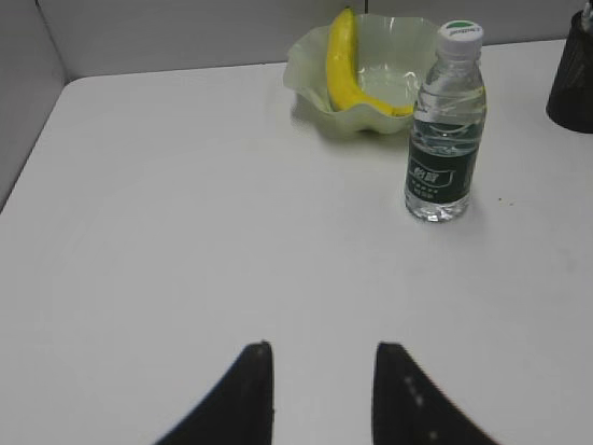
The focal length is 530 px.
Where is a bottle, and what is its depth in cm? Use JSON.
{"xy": [450, 113], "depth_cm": 40.4}
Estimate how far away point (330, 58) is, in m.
0.60
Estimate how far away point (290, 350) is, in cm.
40.2
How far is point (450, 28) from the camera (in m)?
0.38
